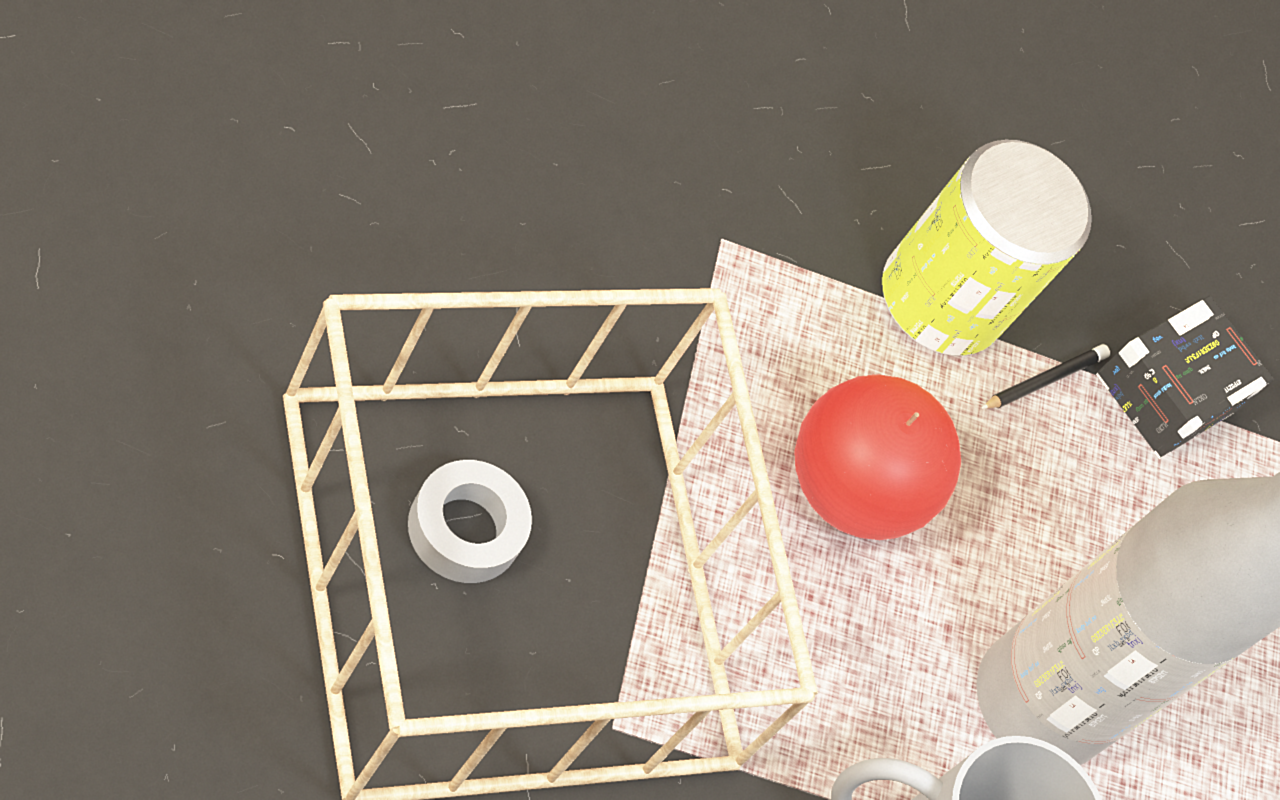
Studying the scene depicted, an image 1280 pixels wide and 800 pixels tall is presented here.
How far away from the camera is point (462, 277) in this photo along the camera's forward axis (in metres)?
1.283

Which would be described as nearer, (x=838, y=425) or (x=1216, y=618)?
(x=1216, y=618)

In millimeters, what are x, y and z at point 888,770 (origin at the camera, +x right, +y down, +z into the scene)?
(112, 167, 1125)

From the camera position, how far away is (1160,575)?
1107 mm

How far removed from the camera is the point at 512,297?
116.2 centimetres

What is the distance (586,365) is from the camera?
4.074 feet

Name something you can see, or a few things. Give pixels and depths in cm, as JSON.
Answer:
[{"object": "can", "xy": [986, 247], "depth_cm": 126.8}, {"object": "pen", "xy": [1048, 377], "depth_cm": 136.2}]

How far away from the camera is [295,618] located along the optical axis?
116.9cm

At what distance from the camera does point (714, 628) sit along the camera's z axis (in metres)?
1.226

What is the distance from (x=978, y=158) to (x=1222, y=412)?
20.7cm

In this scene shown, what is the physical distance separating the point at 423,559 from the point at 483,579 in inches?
1.20

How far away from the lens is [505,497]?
47.61 inches

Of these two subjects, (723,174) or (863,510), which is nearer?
(863,510)

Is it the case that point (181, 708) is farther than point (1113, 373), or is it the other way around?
point (1113, 373)

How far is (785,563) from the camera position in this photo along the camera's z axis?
3.755 feet

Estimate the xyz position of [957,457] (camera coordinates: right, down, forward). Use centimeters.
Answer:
(15.9, 2.9, 124.9)

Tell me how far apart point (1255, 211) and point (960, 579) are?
340 millimetres

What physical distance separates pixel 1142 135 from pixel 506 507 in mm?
498
